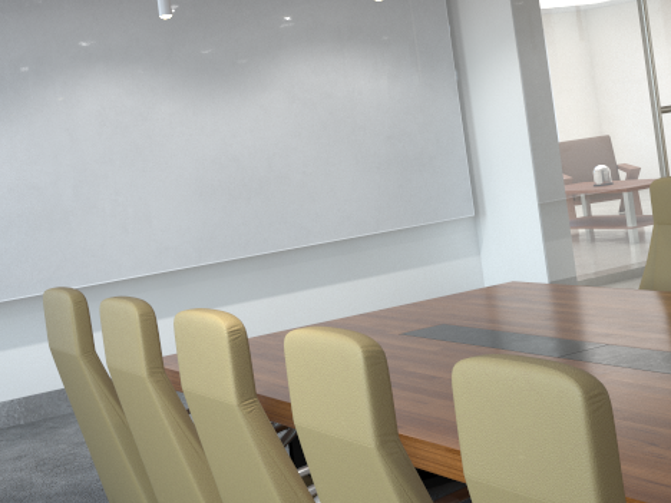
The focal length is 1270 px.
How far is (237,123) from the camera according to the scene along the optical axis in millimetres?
10477

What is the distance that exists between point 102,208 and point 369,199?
2409mm

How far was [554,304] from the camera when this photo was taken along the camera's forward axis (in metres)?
6.41

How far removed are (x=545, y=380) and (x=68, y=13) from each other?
806 cm

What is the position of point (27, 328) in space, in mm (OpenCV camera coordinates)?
(-2388, 597, 9902)

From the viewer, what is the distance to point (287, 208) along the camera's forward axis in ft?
35.1

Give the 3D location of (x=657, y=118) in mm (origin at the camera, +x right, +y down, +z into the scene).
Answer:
(2331, -968, 9207)

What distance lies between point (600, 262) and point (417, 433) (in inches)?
255

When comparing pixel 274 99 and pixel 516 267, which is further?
pixel 516 267

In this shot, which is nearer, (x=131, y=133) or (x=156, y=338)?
(x=156, y=338)

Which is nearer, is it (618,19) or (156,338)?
(156,338)

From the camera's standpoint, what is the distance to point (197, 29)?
1029 cm

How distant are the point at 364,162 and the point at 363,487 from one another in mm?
7983

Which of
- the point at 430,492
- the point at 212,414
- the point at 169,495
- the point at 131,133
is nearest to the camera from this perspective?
the point at 212,414

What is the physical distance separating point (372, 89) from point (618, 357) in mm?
6460

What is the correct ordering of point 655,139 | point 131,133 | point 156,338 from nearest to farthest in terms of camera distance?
1. point 156,338
2. point 655,139
3. point 131,133

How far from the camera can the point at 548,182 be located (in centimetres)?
1077

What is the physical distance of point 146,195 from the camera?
10.1 m

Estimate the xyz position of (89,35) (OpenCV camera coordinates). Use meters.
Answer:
(-1.93, -1.70, 9.86)

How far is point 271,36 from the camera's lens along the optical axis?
34.8 feet

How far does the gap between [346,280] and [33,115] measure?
3.15m

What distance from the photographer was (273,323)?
1090 cm

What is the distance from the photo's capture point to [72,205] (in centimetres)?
983
